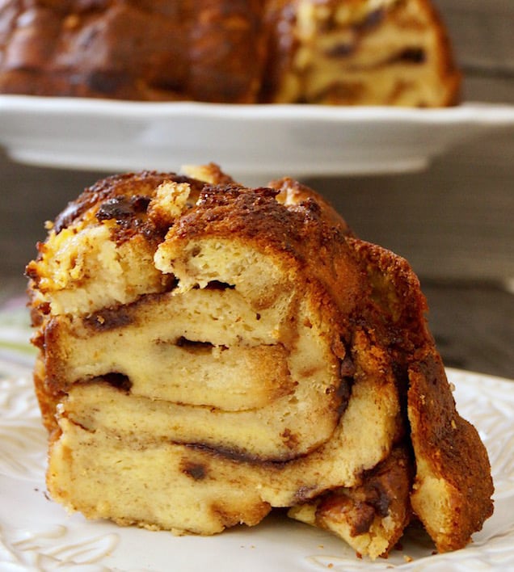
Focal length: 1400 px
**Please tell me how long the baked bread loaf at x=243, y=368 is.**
roughly 115 millimetres

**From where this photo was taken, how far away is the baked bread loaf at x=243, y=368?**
roughly 312 millimetres

